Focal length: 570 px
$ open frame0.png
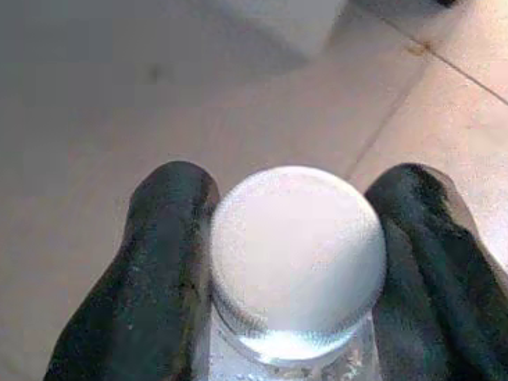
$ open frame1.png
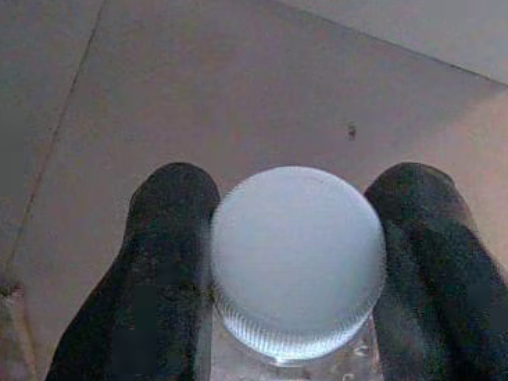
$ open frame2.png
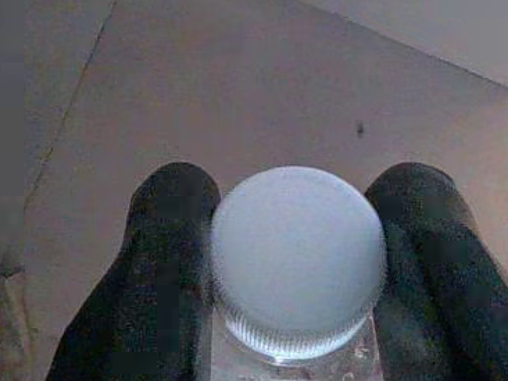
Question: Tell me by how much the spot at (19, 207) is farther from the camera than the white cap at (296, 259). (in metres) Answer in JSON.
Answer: {"estimate_m": 0.612}

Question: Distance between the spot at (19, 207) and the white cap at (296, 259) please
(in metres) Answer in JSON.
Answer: {"estimate_m": 0.679}

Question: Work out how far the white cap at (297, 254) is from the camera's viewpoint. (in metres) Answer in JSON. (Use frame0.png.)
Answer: {"estimate_m": 0.086}

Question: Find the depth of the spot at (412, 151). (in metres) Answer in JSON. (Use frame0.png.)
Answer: {"estimate_m": 0.646}

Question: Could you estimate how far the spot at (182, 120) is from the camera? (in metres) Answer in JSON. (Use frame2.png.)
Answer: {"estimate_m": 0.679}

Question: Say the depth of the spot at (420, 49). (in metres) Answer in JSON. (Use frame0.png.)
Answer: {"estimate_m": 0.652}

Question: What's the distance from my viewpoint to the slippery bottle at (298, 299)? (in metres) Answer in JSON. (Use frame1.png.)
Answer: {"estimate_m": 0.081}

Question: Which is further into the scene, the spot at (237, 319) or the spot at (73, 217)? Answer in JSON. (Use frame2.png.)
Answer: {"estimate": "spot at (73, 217)"}

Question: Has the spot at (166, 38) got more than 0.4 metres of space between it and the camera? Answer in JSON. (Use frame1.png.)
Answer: {"estimate": true}

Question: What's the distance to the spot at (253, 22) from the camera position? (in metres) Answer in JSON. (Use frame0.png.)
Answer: {"estimate_m": 0.640}

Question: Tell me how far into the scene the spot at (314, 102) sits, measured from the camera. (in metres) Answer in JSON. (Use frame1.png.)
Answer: {"estimate_m": 0.656}

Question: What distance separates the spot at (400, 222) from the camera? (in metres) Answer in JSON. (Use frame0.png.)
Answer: {"estimate_m": 0.089}

